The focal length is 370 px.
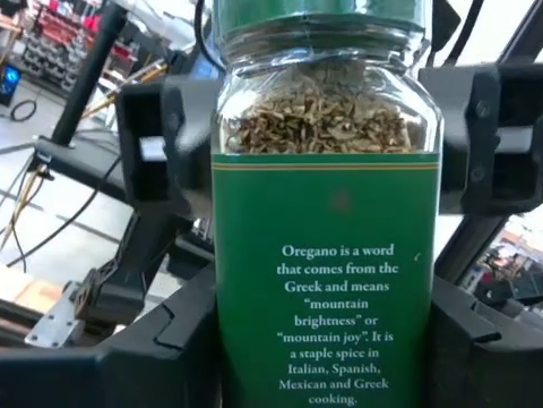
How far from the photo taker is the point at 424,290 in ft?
0.23

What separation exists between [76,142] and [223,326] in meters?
1.14

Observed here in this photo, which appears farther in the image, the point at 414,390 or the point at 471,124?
the point at 471,124

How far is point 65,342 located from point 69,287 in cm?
13.8

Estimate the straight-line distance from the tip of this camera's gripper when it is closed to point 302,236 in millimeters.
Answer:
42

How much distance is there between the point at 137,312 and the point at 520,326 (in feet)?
1.85

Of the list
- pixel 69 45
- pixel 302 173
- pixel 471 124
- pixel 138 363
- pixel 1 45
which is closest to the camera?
pixel 138 363

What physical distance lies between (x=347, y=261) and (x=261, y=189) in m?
0.02

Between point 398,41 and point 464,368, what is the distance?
0.06m

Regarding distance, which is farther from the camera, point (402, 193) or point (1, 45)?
point (1, 45)

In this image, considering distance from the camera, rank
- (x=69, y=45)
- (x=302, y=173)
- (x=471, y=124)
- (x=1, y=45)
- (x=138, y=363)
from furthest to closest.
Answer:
(x=69, y=45), (x=1, y=45), (x=471, y=124), (x=302, y=173), (x=138, y=363)

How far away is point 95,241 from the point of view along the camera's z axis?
2673 mm

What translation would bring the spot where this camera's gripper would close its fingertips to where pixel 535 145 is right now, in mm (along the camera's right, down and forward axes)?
(96, -44, 37)

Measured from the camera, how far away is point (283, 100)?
0.07 meters

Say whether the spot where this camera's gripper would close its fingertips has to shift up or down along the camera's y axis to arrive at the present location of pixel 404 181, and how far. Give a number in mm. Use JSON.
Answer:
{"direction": "up", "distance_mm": 24}

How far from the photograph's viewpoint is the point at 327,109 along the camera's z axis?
6.9 cm

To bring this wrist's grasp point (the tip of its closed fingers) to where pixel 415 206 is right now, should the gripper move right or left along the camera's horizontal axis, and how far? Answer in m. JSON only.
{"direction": "right", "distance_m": 0.018}

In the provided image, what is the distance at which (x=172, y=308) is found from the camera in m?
0.07

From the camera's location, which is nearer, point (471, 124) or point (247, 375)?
point (247, 375)

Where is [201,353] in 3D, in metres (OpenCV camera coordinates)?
(-0.013, 0.028, 0.068)

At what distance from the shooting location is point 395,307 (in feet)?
0.23

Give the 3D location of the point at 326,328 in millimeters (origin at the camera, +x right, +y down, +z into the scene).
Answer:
(11, 24, 71)

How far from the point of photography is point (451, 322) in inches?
2.60

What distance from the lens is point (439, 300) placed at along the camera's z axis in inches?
2.95

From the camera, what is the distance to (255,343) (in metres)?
0.07

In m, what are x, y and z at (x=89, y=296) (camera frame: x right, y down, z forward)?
(-0.268, 0.136, 0.537)

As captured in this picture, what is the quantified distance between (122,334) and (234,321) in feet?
0.07
